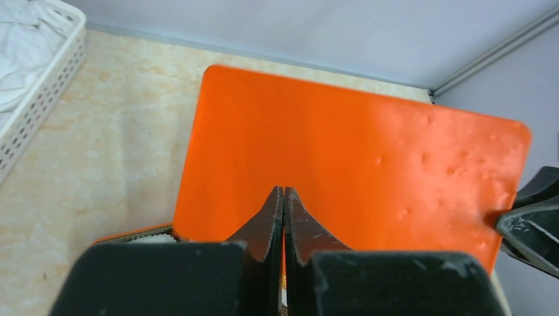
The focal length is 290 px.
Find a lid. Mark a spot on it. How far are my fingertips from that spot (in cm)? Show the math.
Where the fingertips would meet: at (284, 195), depth ≈ 14.9 cm
Lid: at (356, 151), depth ≈ 26.1 cm
Ahead = object depth - fingertip depth = 26.1 - 14.9 = 11.2 cm
Right of the fingertips ≈ 6.6 cm
Down from the fingertips ≈ -2.5 cm
Straight-line distance = √(ahead² + right² + down²) = √(11.2² + 6.6² + (-2.5)²) = 13.2 cm
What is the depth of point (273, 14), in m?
0.53
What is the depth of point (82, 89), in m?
0.44
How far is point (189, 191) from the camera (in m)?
0.30
